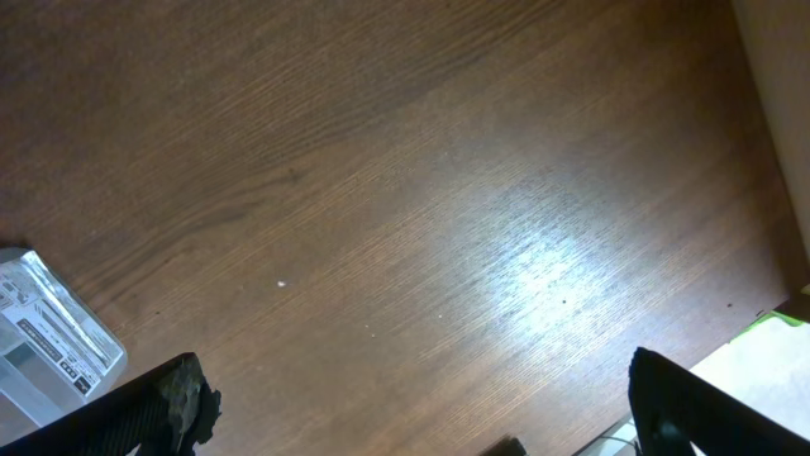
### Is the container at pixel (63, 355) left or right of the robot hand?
Hmm, left.

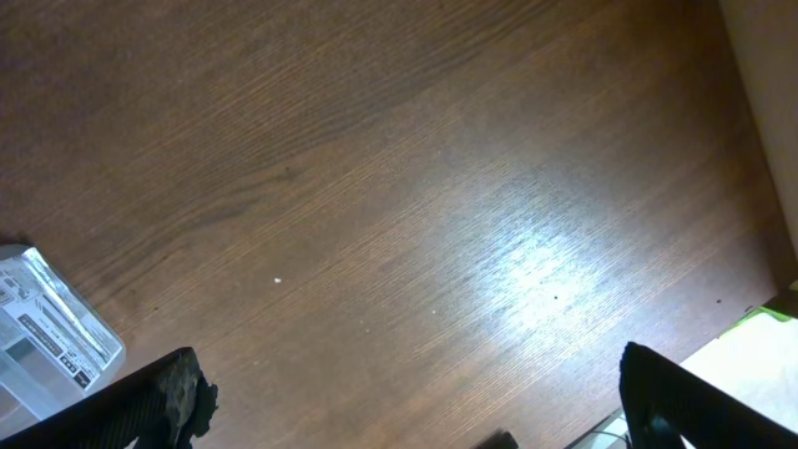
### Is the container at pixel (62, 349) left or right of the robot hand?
Hmm, left.

